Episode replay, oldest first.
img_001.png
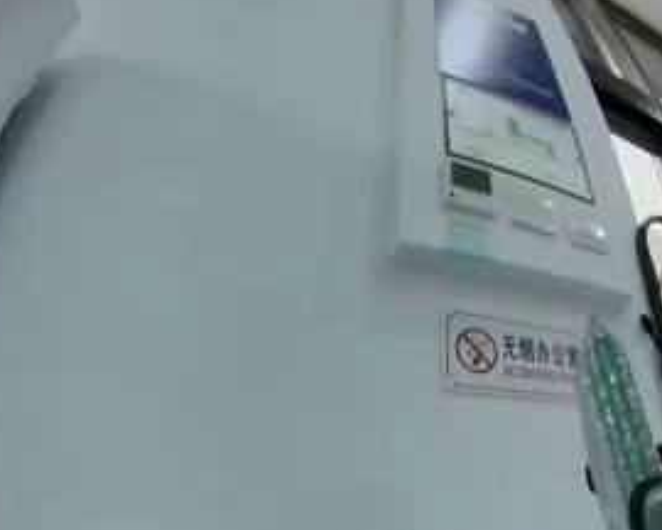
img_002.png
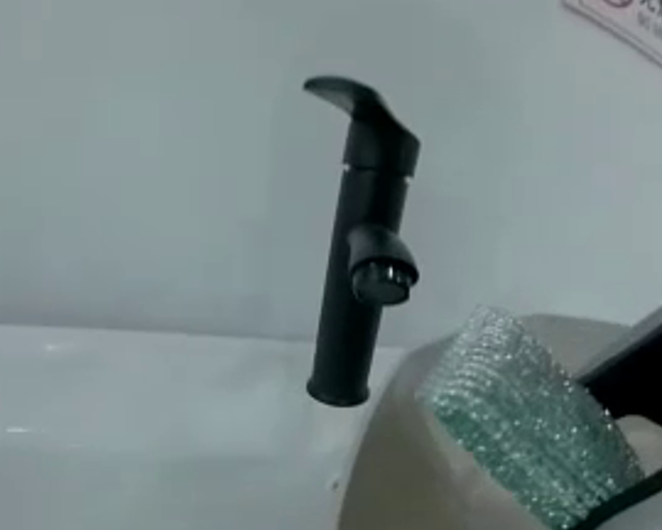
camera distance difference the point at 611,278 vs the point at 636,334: 213 mm.
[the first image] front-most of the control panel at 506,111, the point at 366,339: The point at 366,339.
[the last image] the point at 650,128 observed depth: 327 mm.
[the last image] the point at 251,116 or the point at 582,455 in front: The point at 582,455.
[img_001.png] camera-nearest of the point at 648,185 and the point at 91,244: The point at 91,244.
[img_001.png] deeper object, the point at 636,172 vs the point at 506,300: The point at 636,172.
